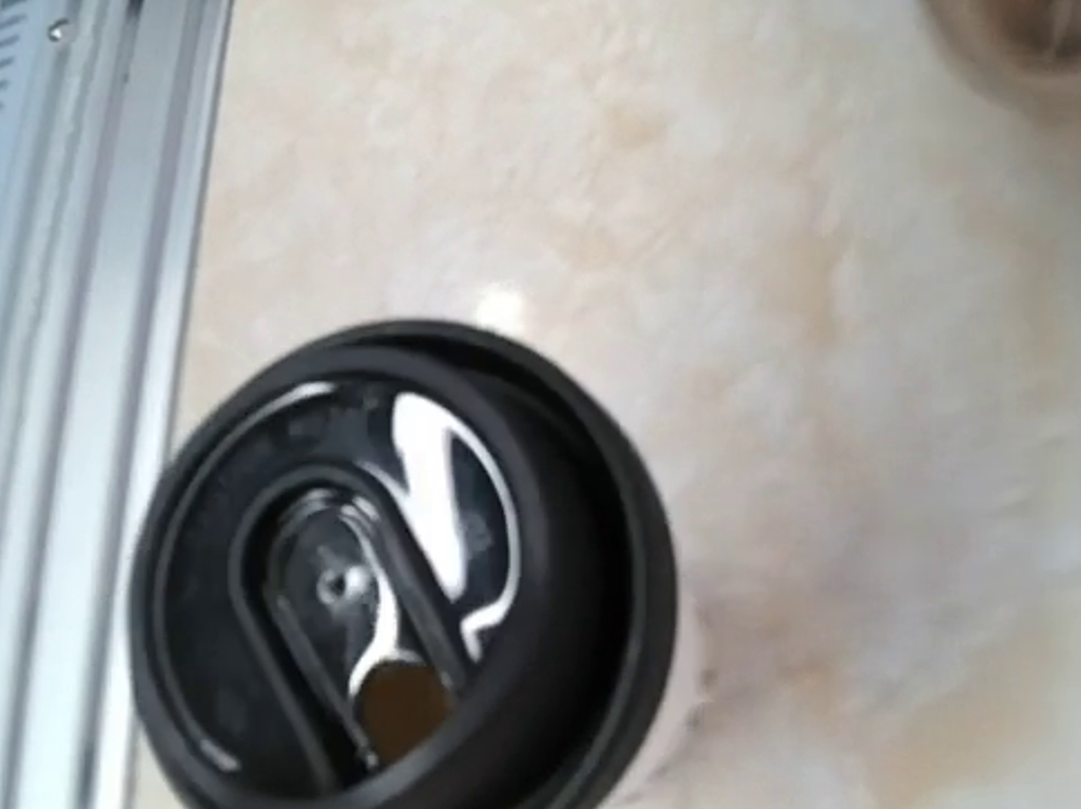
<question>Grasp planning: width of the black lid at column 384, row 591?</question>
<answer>The black lid at column 384, row 591: about 3.1in.</answer>
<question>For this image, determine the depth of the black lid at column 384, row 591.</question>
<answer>It's about 6.1in away.</answer>
